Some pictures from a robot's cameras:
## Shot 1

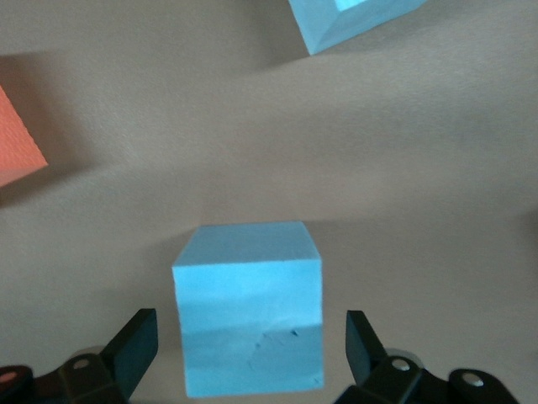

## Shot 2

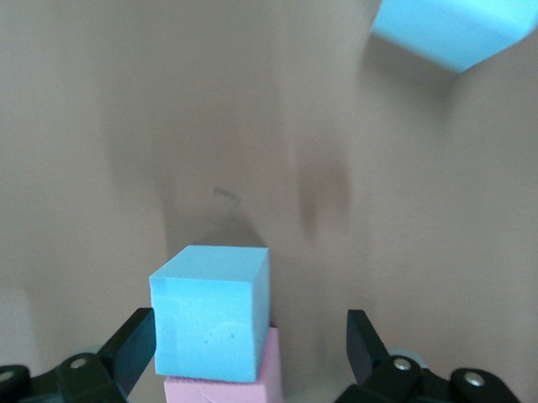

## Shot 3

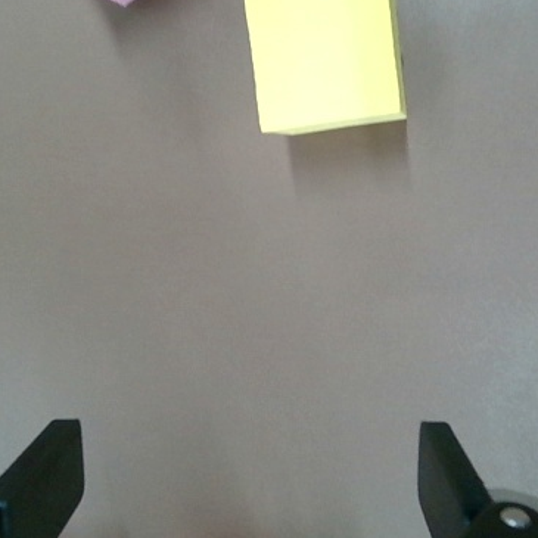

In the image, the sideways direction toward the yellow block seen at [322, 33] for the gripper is right.
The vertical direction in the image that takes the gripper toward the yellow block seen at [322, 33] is up.
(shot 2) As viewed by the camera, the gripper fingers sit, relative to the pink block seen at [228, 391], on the right.
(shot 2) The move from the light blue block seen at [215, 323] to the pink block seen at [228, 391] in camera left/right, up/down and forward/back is 0.2 inches to the right, 1.6 inches down and 0.2 inches forward.
